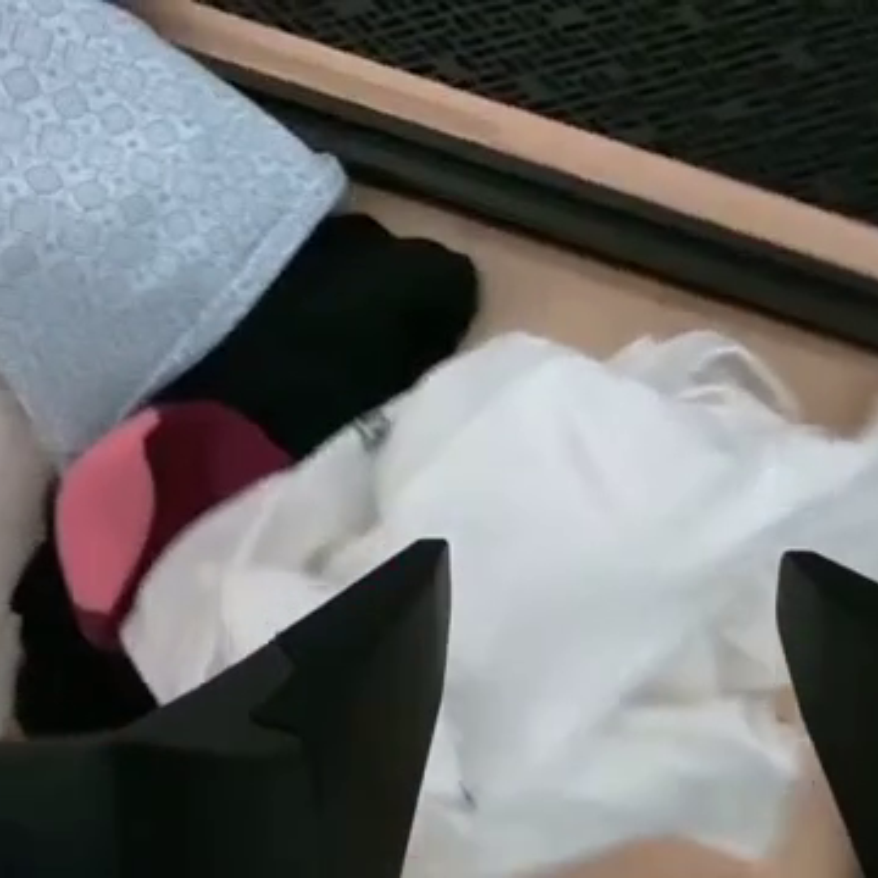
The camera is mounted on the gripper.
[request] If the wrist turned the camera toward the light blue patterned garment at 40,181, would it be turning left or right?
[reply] Left
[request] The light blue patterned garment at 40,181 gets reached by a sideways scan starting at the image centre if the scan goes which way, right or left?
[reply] Left
